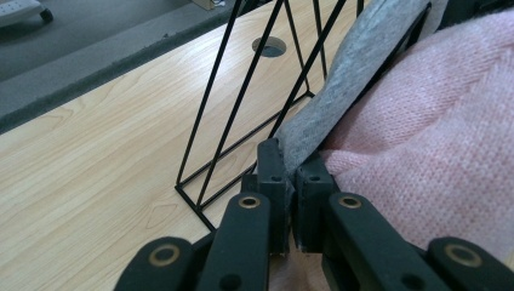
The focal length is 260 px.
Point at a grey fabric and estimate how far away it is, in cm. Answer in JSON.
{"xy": [384, 21], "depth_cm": 7.9}
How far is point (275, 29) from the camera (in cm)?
39.8
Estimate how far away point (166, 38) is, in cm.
132.5
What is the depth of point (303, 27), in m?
0.40
